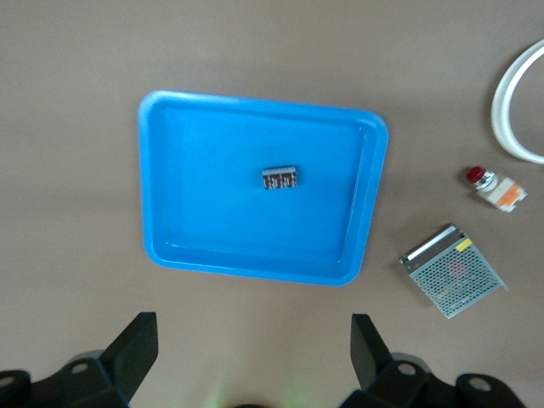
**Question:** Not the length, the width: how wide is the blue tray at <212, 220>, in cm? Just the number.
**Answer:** 33.0

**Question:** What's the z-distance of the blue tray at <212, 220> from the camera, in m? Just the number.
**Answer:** 0.514

